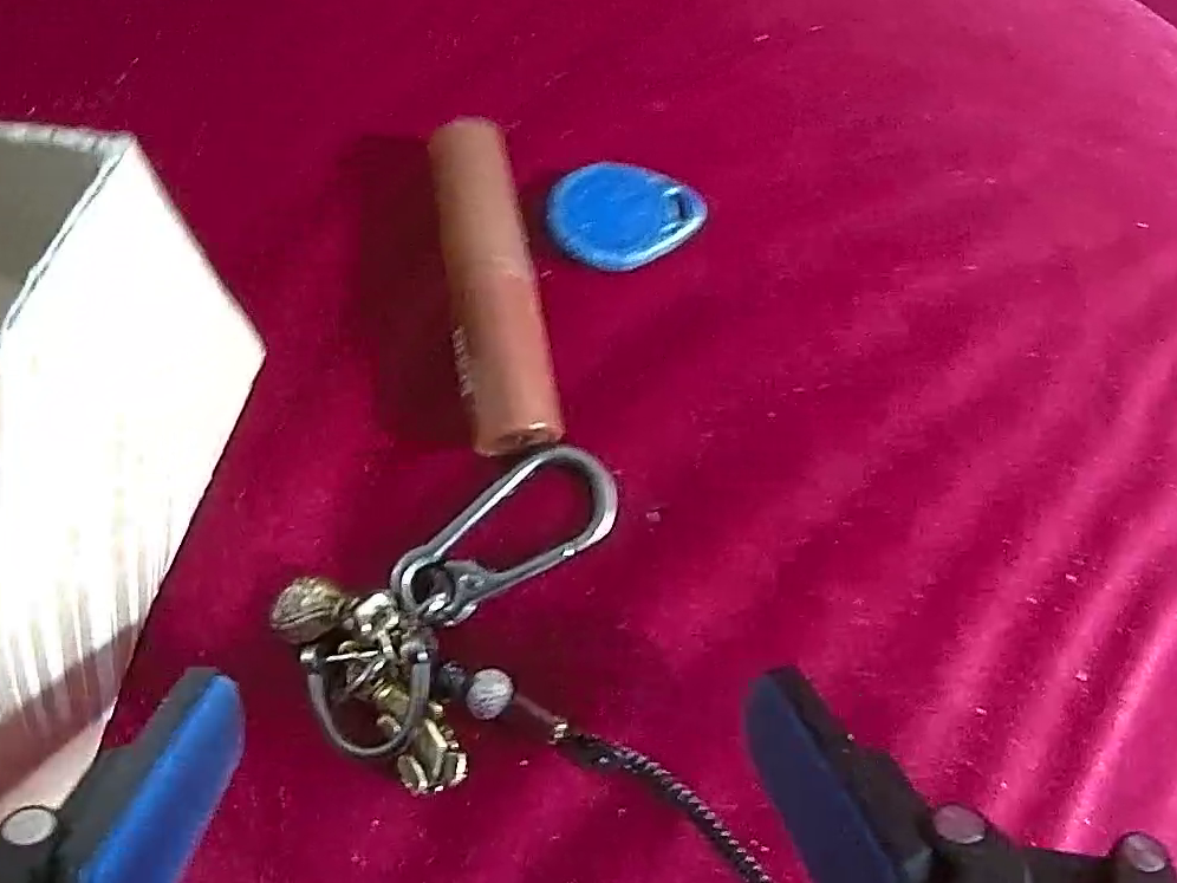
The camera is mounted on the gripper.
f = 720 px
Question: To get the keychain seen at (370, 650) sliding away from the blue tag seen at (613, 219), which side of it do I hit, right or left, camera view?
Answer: Right.

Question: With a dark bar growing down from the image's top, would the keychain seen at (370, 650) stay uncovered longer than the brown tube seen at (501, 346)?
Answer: Yes.

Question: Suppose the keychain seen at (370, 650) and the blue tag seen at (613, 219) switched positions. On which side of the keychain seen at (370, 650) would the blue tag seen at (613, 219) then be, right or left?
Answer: Left.

